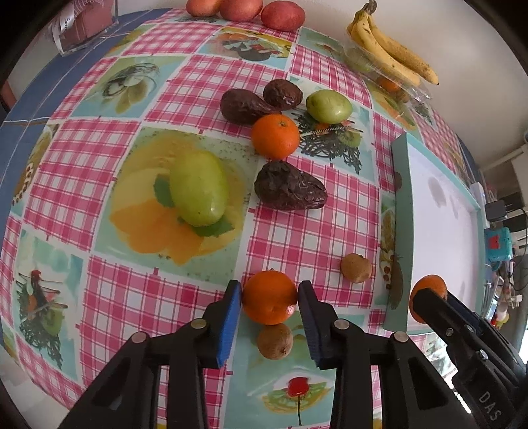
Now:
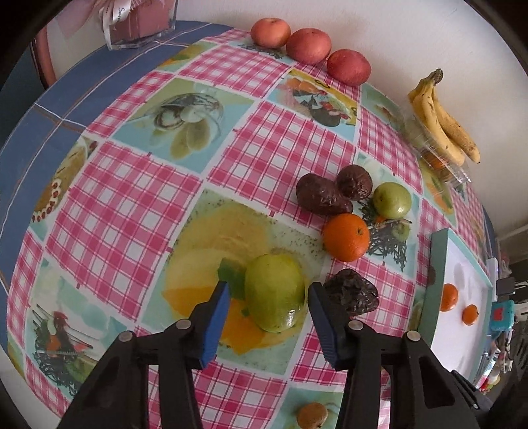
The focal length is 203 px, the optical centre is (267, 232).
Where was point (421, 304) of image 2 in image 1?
[393, 211]
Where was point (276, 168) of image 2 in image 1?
[204, 99]
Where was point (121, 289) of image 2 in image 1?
[78, 225]
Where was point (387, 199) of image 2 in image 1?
[317, 101]
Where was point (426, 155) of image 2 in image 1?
[377, 80]
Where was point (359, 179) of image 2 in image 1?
[281, 87]
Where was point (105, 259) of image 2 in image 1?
[66, 205]
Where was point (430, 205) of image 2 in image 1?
[383, 118]
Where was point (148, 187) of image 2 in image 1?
[99, 140]
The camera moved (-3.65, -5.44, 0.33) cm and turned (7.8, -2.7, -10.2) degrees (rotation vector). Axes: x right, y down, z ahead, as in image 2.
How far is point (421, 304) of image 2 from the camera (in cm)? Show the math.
In image 1: (393, 211)
Lens distortion: too large to triangulate
Estimated depth ≈ 16.8 cm
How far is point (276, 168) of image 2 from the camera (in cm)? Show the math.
In image 1: (204, 99)
Lens distortion: too large to triangulate
Estimated depth ≈ 16.3 cm
